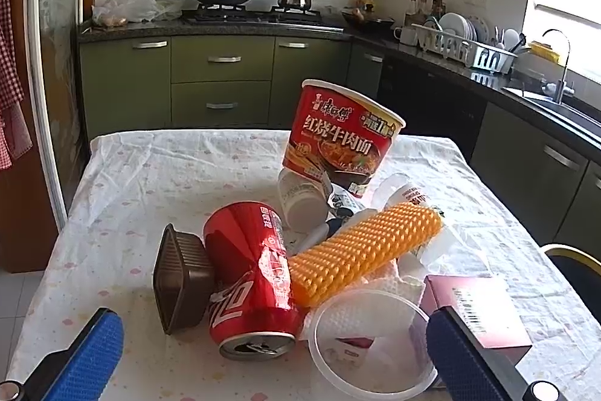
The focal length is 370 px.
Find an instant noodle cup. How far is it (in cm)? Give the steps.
Pixel: (340, 135)
Edge pixels: (294, 120), (385, 155)
Apparent size = √((385 − 294)² + (155 − 120)²) = 97 px
Physical size ≈ 11.0 cm
Depth = focal length × physical size ÷ apparent size = 370 × 11.0 ÷ 97 = 42.0 cm
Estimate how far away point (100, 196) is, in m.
0.417
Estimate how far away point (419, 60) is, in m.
1.243
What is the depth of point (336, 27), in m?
1.713
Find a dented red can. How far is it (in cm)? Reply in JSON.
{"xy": [253, 316], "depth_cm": 22.8}
